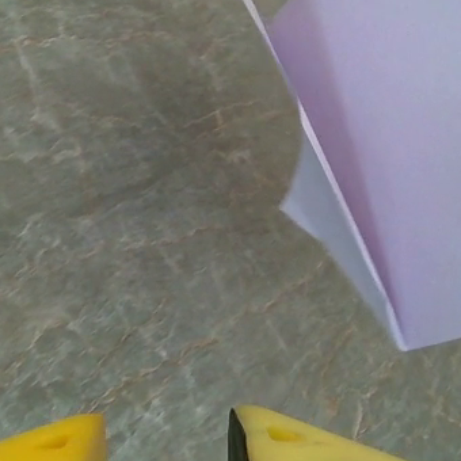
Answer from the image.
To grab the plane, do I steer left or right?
Right, no doubt.
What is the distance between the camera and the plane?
That's 236 mm.
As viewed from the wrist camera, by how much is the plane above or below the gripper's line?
That's 2 mm up, gripper frame.
